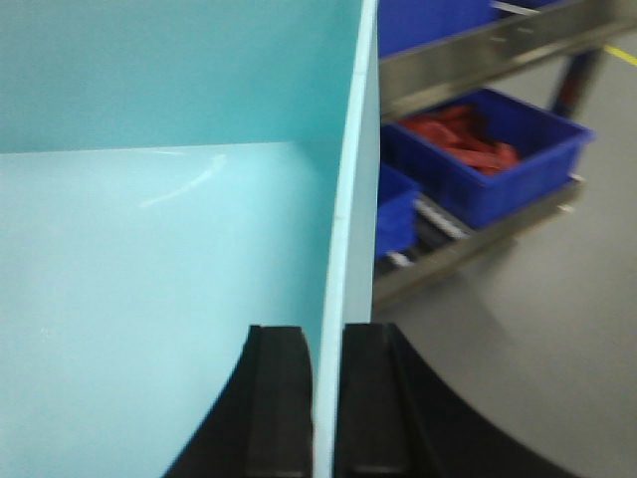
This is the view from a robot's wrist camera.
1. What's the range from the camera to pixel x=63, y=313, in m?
about 0.232 meters
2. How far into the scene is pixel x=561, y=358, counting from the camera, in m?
about 1.311 meters
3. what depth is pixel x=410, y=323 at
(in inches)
about 57.9 inches
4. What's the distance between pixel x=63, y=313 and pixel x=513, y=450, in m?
about 0.219 meters
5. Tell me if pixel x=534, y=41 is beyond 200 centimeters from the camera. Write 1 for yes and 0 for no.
0
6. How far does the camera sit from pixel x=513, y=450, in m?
about 0.069 meters
